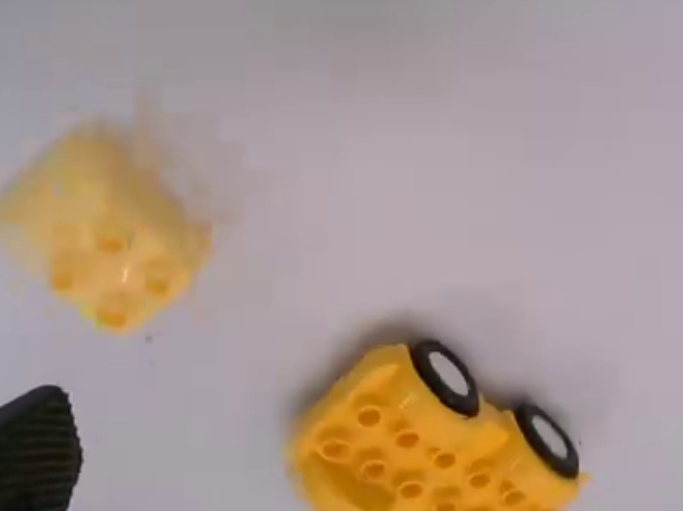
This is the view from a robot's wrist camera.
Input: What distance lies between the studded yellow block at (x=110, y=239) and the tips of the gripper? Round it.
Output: 4 inches
